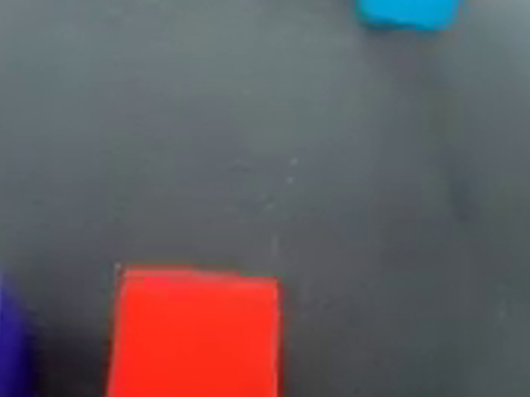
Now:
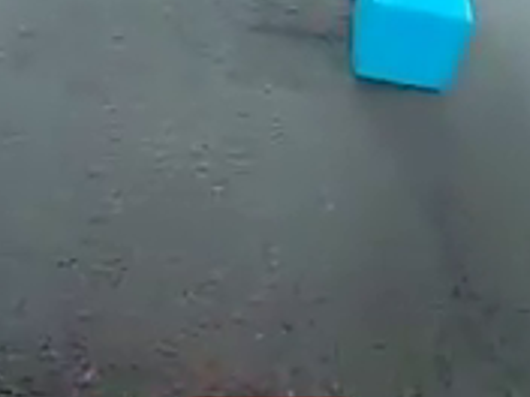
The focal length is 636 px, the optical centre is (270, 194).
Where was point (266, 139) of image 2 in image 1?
[279, 77]
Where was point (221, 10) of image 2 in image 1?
out of view
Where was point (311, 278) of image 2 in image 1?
[323, 200]
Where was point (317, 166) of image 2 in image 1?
[327, 102]
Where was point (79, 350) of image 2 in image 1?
[104, 264]
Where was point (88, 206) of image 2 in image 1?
[112, 134]
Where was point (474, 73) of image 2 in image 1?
[472, 25]
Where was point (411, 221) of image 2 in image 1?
[415, 152]
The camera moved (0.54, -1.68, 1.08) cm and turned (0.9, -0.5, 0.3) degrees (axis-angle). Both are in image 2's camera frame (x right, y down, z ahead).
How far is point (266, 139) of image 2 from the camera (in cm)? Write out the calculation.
Same point in image 1: (279, 77)
Lens distortion: small
With the camera's turn undone = (279, 77) rotated by (-0.9, 0.5, -0.3) degrees = (284, 87)
Parallax in y = 87 - 139 = -52 px
Pixels from centre = 87 - 194 = -107 px
Depth = (focal length * move down - pixels from centre * move ahead) / parallax = (636 * (-1.68) - (-107) * 1.08) / (-52) = (-1068.48 - (-115.56)) / (-52) = -952.92 / (-52) = 18.3 cm
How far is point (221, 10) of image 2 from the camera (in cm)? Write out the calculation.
Same point in image 1: out of view, so can't triangulate
Depth ≈ 20.7 cm
